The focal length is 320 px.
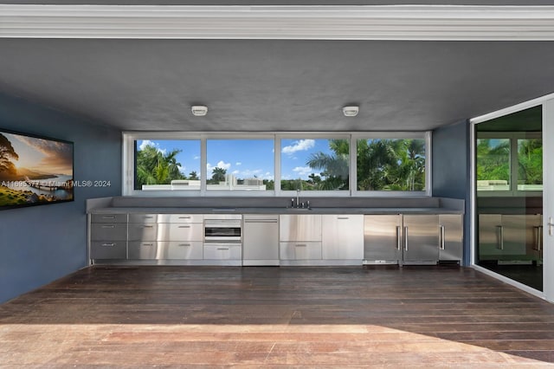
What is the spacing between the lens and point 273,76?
9.14ft

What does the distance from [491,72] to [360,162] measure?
10.6 ft

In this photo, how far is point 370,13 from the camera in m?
1.77

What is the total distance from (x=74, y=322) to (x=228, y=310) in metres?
1.39

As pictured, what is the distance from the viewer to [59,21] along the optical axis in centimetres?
180

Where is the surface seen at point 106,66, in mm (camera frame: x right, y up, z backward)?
(-1355, 937, -2518)

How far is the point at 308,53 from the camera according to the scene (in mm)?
2283

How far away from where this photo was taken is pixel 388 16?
1788 mm

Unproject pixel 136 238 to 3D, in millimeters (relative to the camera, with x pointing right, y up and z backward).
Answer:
(-2192, -843, -4949)

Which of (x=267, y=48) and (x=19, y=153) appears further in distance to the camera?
(x=19, y=153)

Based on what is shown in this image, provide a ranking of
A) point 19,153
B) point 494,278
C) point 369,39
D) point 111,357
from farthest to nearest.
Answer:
point 494,278 > point 19,153 > point 111,357 > point 369,39

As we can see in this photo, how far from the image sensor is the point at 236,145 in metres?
5.82

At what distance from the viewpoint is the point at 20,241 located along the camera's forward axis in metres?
3.53

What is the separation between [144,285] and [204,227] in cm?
128

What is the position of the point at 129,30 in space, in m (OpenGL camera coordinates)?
(-0.87, 0.91, -1.88)

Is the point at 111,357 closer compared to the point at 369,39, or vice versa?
the point at 369,39

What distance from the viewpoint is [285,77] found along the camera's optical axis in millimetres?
2814

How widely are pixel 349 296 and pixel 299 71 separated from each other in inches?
97.3

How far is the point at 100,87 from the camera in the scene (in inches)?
123

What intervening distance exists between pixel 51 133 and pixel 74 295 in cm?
206

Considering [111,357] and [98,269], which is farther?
[98,269]

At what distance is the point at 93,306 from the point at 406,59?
12.2ft

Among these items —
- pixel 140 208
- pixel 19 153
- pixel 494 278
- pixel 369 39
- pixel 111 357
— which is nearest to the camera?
pixel 369 39
